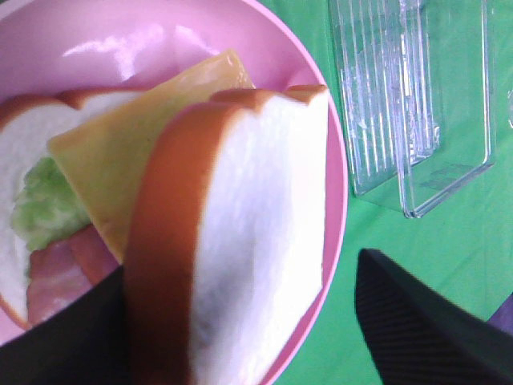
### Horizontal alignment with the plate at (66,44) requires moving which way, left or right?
left

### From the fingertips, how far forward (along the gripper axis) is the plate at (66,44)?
5.9 cm

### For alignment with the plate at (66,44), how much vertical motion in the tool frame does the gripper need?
up: 6.5 cm

